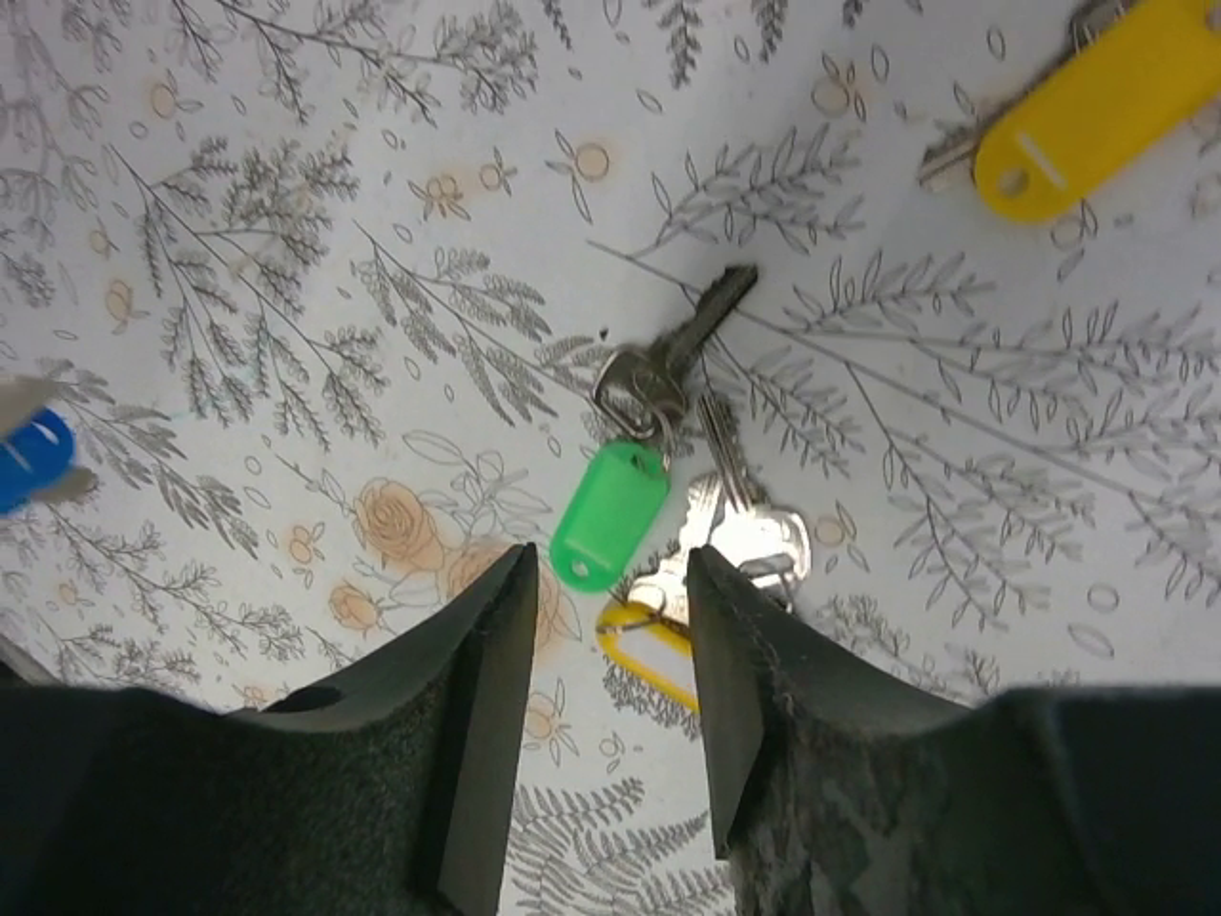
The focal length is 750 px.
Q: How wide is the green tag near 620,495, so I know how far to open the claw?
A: approximately 2.2 cm
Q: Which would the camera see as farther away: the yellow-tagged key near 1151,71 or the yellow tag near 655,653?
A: the yellow tag
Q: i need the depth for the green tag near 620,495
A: approximately 19.9 cm
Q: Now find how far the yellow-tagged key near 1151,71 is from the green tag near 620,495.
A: approximately 14.0 cm
